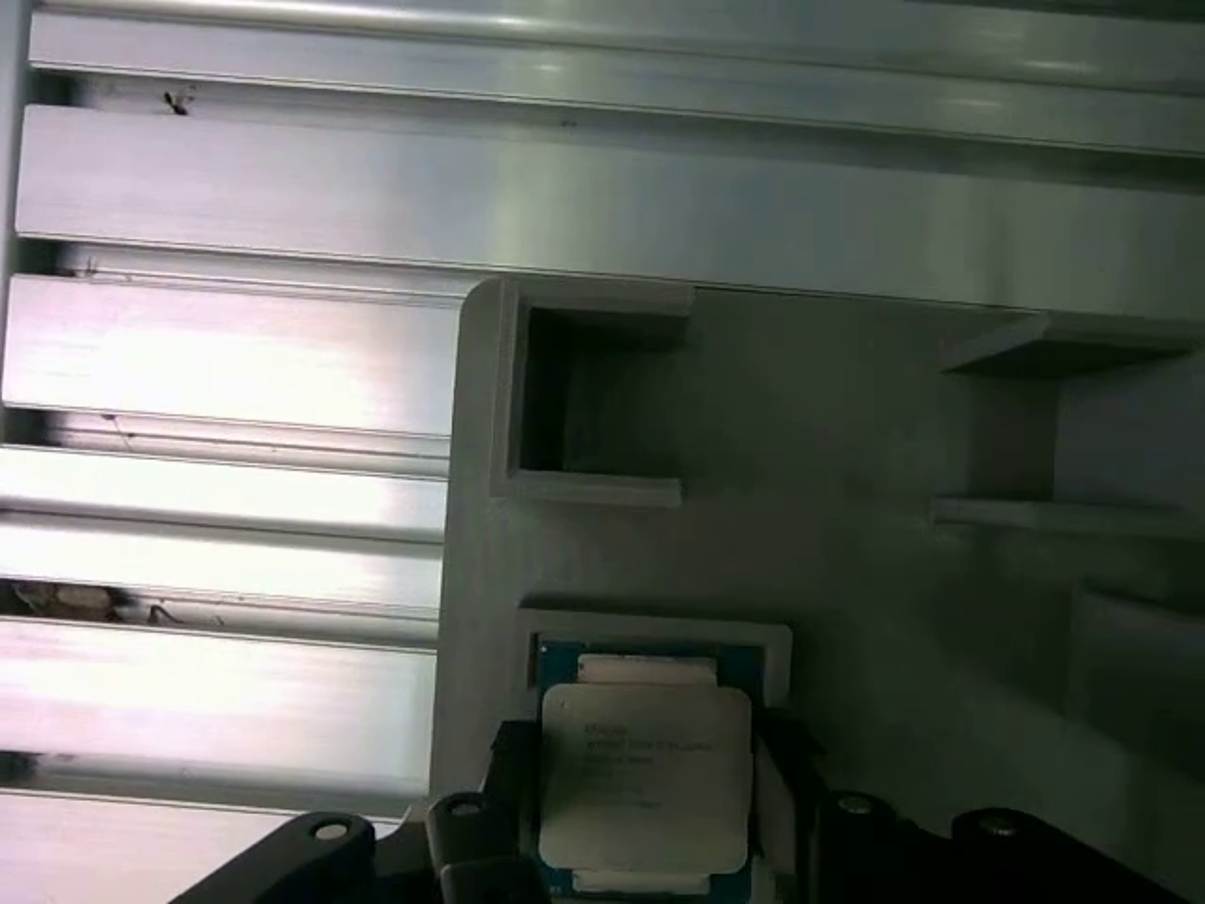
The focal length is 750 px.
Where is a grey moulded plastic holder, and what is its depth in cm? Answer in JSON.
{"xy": [578, 338], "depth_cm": 15.3}
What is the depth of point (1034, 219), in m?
0.167
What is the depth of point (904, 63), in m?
0.169
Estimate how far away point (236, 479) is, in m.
0.169
